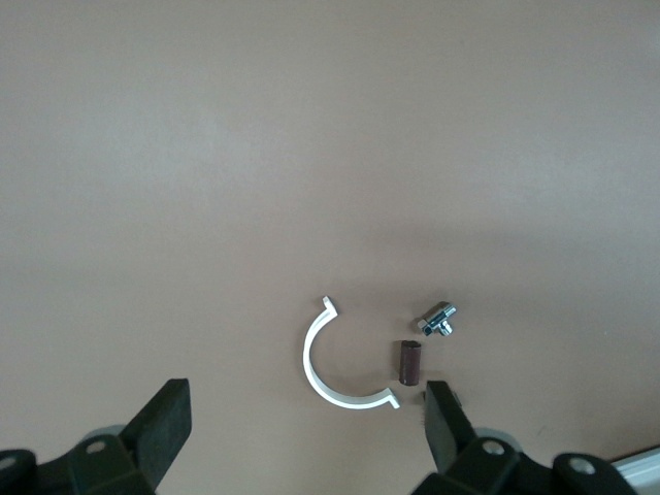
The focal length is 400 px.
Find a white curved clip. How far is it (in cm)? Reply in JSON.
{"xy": [344, 401], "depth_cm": 59.8}
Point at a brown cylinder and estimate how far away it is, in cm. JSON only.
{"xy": [410, 348], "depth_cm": 58.2}
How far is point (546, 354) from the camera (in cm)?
61.6
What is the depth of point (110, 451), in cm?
10.6
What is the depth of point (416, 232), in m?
0.58
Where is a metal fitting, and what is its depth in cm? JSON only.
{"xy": [434, 322], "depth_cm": 58.3}
